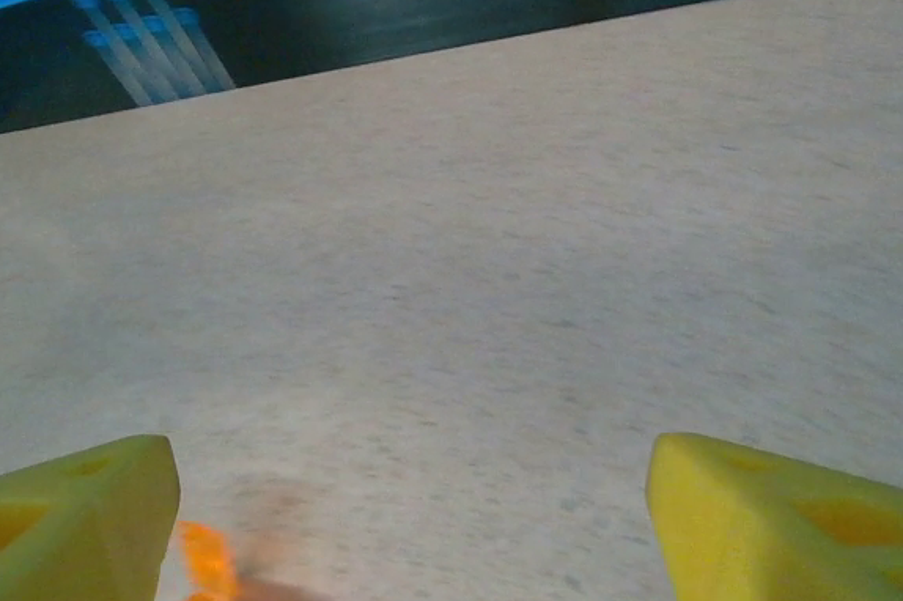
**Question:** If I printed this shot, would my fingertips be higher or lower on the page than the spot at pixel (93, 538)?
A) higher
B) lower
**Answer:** A

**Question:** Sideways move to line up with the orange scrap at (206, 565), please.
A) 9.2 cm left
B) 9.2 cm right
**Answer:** A

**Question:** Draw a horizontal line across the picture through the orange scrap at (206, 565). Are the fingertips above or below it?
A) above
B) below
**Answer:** A

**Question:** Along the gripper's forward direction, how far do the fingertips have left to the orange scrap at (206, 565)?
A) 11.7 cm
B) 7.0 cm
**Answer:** A

